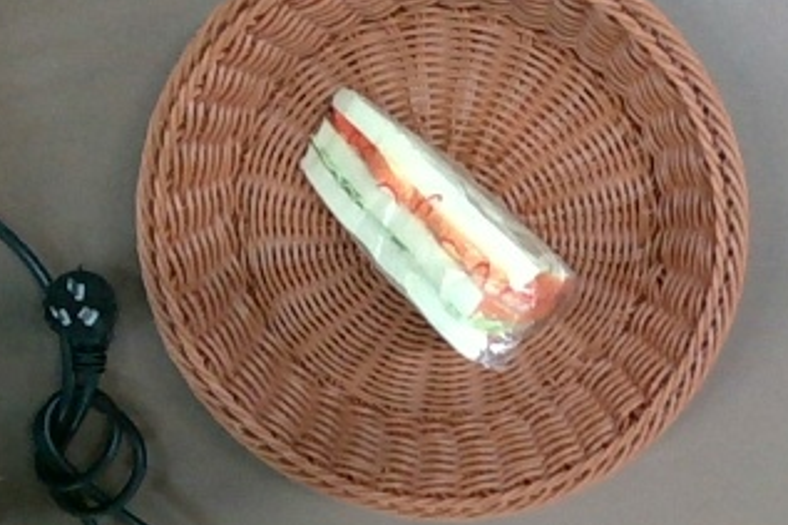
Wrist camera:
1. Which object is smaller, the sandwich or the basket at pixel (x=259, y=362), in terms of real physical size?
sandwich
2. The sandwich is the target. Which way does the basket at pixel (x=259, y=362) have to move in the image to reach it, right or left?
right
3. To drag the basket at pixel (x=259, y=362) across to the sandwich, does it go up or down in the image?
up
